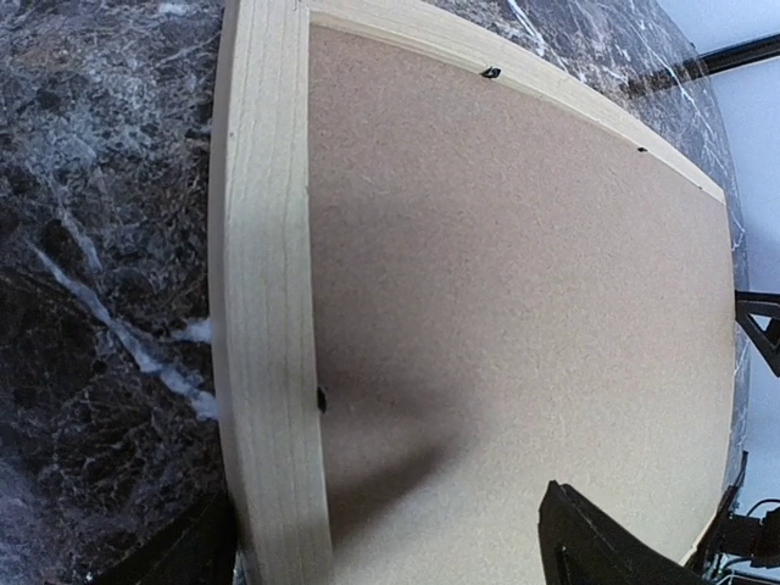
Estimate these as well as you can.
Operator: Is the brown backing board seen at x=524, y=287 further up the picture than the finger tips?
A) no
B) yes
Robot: B) yes
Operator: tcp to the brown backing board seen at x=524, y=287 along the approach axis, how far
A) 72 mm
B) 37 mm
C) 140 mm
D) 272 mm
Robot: A) 72 mm
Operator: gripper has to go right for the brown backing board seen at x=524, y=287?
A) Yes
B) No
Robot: A) Yes
